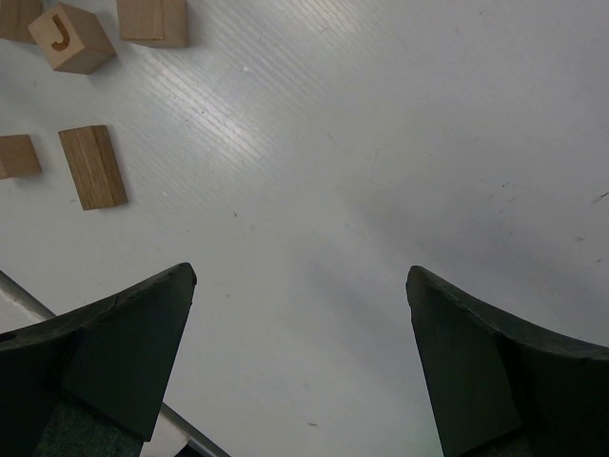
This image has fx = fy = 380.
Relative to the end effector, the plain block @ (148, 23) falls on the left.
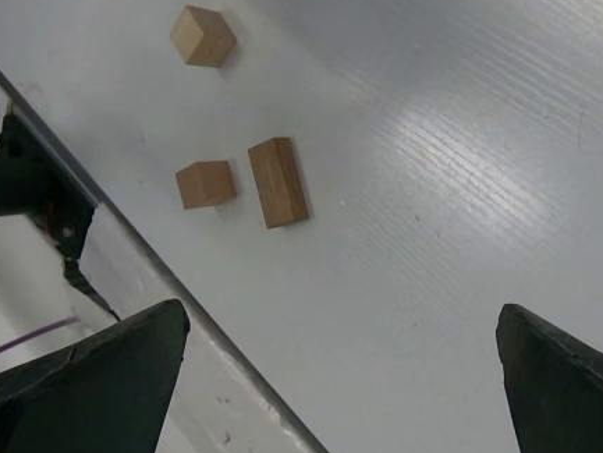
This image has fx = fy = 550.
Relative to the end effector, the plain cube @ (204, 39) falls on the left.
